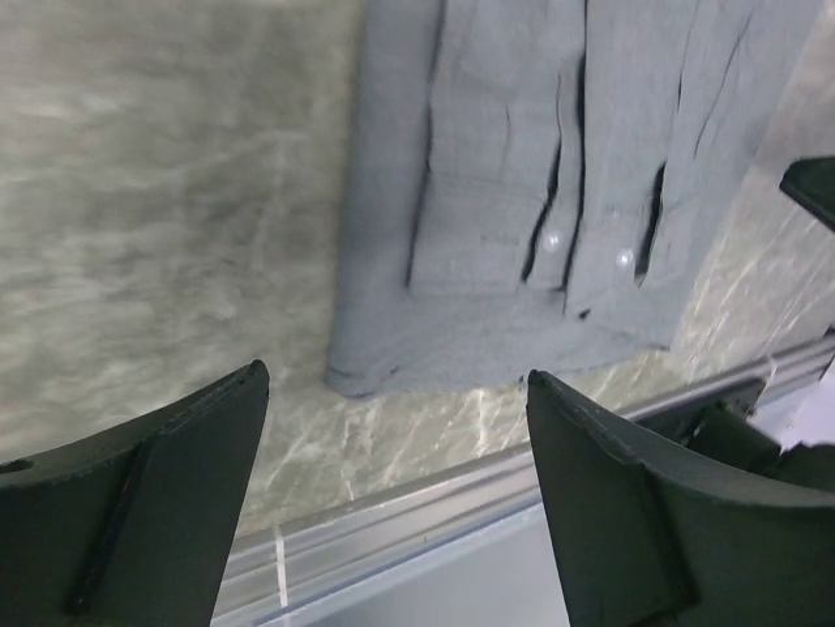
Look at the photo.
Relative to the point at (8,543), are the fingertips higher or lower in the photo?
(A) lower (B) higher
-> B
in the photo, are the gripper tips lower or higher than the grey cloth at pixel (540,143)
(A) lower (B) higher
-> A
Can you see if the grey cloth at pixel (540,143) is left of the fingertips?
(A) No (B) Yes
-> A
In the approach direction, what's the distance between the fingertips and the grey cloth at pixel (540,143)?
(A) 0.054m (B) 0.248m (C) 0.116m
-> C
